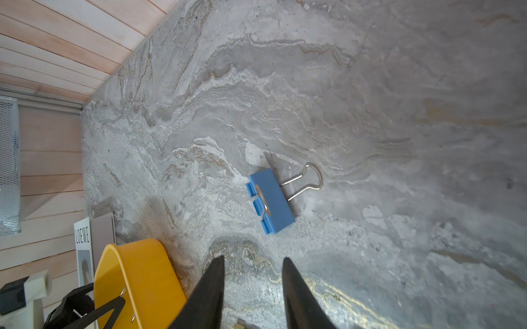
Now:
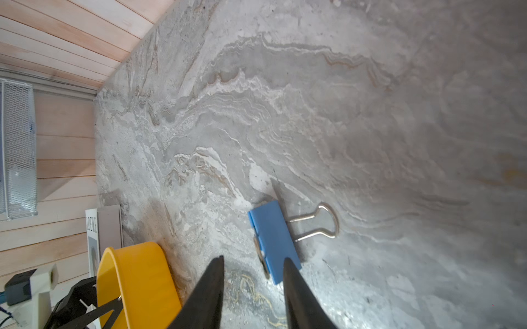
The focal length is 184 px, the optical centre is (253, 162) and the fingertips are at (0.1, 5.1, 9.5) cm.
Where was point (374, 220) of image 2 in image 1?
[348, 167]
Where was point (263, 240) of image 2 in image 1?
[262, 198]
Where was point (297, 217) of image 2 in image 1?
[289, 179]
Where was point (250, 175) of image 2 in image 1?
[245, 153]
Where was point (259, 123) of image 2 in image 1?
[251, 108]
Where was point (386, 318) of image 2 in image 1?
[364, 244]
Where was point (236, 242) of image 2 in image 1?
[236, 217]
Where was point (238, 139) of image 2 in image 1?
[233, 124]
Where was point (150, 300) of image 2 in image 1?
[155, 289]
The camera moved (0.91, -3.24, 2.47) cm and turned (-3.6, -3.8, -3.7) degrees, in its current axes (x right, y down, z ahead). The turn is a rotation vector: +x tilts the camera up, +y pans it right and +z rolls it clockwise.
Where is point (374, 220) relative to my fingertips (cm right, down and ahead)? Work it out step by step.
Match in image 1: (348, 167)
Lens distortion: small
Without the rotation = (348, 167) rotated by (3.6, 3.8, 3.7) degrees = (364, 162)
Disparity in y = 162 - 220 = -58 px
Pixels from centre = 162 - 162 = 0 px
Depth = (focal length * move down - pixels from centre * move ahead) / disparity = (184 * (-3.24) - 0 * 2.47) / (-58) = (-596.16 - 0) / (-58) = -596.16 / (-58) = 10.3 cm
Right of the camera = (x - centre x) * depth / focal length = (374 - 253) * 10.3 / 184 = 6.8 cm
Down from the camera = (y - centre y) * depth / focal length = (220 - 162) * 10.3 / 184 = 3.2 cm
Offset = (right, down, depth) - fingertips = (6.8, 3.2, 10.3) - (0.1, 5.1, 9.5) = (6.7, -1.9, 0.8) cm
If I closed now, would that point be between the fingertips? no
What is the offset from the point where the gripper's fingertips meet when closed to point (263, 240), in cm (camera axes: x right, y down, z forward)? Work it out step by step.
Match in image 1: (262, 198)
Lens distortion: small
Without the rotation = (262, 198) rotated by (3.6, 3.8, 3.7) degrees = (272, 187)
Disparity in y = 187 - 240 = -53 px
Pixels from centre = 187 - 162 = 25 px
Depth = (focal length * move down - pixels from centre * move ahead) / disparity = (184 * (-3.24) - 25 * 2.47) / (-53) = (-596.16 - 61.75) / (-53) = -657.91 / (-53) = 12.4 cm
Right of the camera ≈ 0.7 cm
Down from the camera ≈ 4.9 cm
Offset = (right, down, depth) - fingertips = (0.7, 4.9, 12.4) - (0.1, 5.1, 9.5) = (0.6, -0.2, 2.9) cm
If I closed now, would that point be between the fingertips? no
